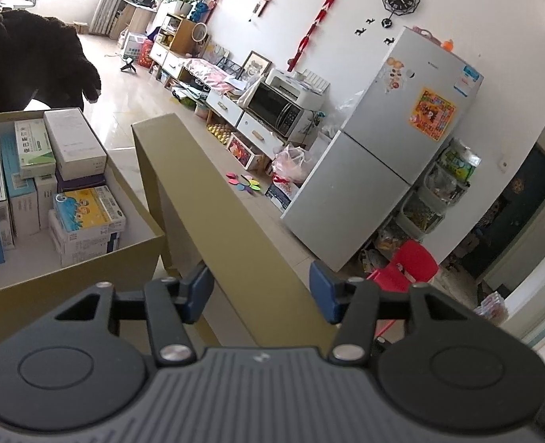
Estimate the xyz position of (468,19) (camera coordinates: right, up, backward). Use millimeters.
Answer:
(1244, 1219, -1200)

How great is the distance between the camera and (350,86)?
1.827 meters

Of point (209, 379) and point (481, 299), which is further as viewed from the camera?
point (481, 299)

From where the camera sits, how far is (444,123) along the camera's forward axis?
3.774 ft

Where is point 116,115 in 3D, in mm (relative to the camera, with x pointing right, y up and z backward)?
(-1328, 884, -2143)

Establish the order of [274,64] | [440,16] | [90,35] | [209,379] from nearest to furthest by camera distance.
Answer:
[209,379]
[440,16]
[274,64]
[90,35]

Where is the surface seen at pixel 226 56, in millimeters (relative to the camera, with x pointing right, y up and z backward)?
(-418, 1503, -2388)

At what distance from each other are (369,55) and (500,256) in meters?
2.886

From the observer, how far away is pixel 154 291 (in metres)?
0.090

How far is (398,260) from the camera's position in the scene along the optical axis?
160.0 cm

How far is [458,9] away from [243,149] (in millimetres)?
1875

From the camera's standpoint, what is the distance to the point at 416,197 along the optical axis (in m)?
1.541

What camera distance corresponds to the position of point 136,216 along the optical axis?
0.946 feet

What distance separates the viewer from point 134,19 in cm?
297.9

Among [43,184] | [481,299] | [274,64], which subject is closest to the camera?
[43,184]

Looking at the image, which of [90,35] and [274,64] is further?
[90,35]

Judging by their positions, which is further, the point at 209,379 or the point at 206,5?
the point at 206,5

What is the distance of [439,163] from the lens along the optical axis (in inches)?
56.78

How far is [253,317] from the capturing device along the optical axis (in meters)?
0.117

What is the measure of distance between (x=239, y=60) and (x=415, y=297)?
2688mm

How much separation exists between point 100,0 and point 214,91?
300.8 centimetres

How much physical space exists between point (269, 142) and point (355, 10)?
3.838 feet
